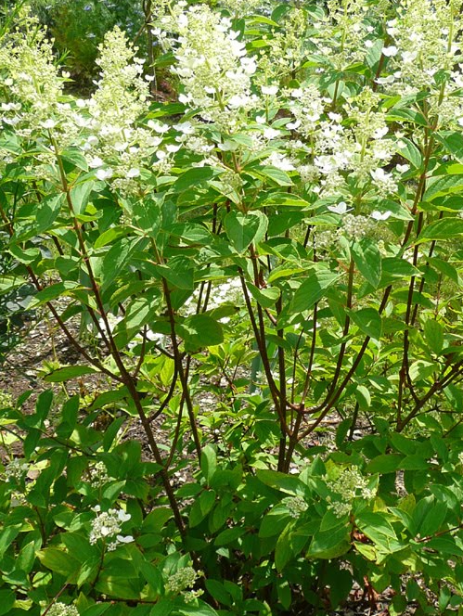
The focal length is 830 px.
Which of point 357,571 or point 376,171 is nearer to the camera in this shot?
point 376,171

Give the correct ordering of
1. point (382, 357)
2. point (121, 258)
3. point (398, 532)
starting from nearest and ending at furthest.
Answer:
point (121, 258) < point (398, 532) < point (382, 357)

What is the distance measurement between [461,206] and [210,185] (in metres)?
0.47

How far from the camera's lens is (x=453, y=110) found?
1462 mm

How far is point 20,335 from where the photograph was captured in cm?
244

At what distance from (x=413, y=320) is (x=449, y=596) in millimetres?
599

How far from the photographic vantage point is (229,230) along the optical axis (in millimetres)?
1290

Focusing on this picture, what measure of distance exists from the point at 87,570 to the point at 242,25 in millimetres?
1117

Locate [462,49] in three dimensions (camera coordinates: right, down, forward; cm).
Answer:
(43, -48, 151)

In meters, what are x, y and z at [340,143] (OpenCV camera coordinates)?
(0.18, -0.28, 1.38)

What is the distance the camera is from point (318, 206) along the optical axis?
1315 mm

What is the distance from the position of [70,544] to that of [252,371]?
2.20 ft

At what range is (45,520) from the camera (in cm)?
159

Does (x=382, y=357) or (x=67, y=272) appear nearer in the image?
(x=67, y=272)

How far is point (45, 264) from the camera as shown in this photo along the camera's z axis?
1.55m

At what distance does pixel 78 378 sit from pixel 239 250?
5.01 feet

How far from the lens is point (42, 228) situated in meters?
1.31

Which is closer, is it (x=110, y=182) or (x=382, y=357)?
(x=110, y=182)

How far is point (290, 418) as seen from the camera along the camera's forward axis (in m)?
1.91

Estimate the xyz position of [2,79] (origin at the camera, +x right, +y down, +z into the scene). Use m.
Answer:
(-0.48, -0.48, 1.74)

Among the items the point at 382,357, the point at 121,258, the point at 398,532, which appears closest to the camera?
the point at 121,258

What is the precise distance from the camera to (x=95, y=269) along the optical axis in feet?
4.93

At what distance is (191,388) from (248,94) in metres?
0.75
